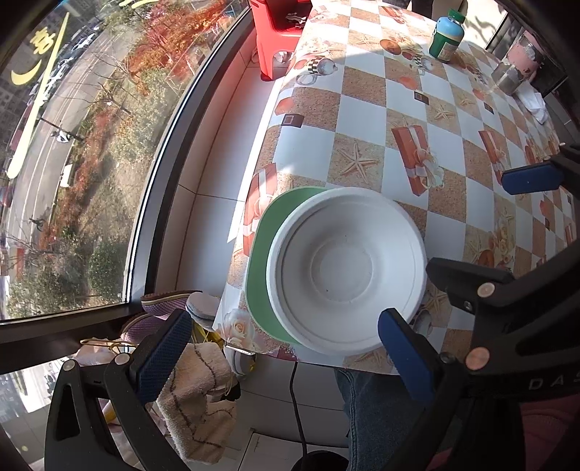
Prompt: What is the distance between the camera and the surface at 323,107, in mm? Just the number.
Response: 245

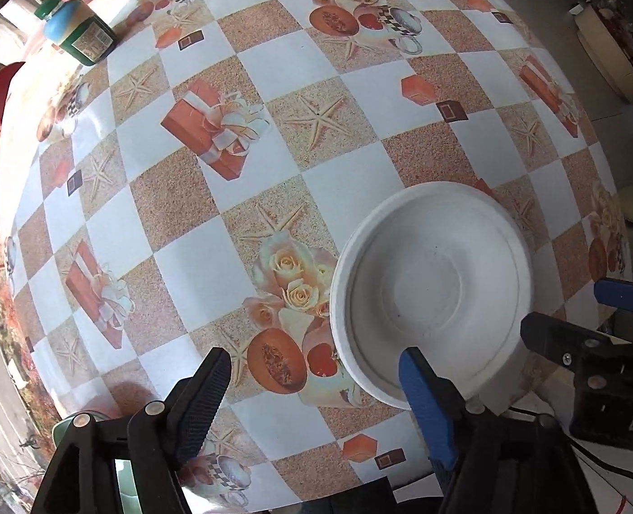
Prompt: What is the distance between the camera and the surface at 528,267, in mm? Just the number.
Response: 137

